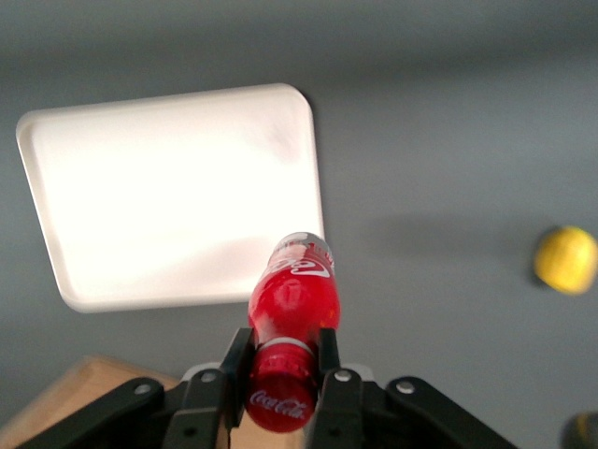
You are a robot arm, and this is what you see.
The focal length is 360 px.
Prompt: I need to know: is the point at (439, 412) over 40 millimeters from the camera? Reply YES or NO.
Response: YES

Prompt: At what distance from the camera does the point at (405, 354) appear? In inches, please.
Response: Estimated at 19.6 inches.

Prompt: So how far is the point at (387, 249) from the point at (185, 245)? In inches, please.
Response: Straight line: 10.4 inches.

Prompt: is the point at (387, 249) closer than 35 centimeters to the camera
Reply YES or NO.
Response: NO

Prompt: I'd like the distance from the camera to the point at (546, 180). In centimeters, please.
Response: 44.0 centimeters.

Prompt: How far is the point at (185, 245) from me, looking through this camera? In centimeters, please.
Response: Looks like 47.4 centimeters.

